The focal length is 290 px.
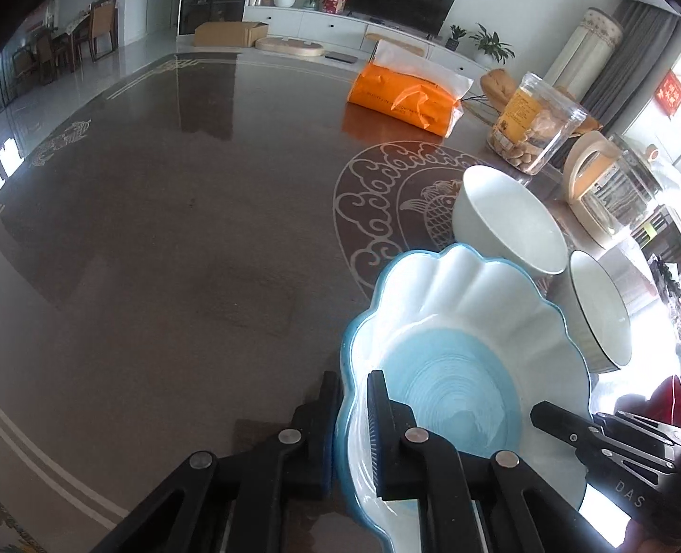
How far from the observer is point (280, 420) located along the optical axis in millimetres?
136

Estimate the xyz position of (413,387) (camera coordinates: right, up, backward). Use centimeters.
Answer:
(3.8, -5.7, -14.0)

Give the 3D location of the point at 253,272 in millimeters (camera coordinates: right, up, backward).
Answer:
(-55, 3, -179)

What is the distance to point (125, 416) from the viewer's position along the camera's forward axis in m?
0.113

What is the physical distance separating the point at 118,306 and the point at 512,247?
309 millimetres

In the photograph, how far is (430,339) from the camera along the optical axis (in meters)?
0.155

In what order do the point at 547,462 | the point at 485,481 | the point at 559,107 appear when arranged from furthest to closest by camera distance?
the point at 559,107 → the point at 547,462 → the point at 485,481

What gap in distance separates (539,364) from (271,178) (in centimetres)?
24.7

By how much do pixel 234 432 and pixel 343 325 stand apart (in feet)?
0.291

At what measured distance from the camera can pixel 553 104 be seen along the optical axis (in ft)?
0.929

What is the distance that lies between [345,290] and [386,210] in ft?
0.294

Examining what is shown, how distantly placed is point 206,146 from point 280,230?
13.3cm

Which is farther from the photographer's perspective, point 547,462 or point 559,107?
point 559,107

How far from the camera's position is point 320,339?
16.6 cm

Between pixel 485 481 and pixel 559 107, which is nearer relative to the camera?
pixel 485 481

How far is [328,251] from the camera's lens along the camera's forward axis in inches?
7.92

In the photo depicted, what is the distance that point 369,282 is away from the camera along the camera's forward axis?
0.641 ft

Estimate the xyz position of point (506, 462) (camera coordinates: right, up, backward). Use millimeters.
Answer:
(45, -50, -58)

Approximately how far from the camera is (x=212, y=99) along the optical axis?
0.964ft

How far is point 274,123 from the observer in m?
0.279

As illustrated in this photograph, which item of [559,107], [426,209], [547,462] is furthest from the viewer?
[559,107]

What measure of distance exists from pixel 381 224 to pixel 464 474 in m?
0.194

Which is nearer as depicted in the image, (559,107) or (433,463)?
(433,463)
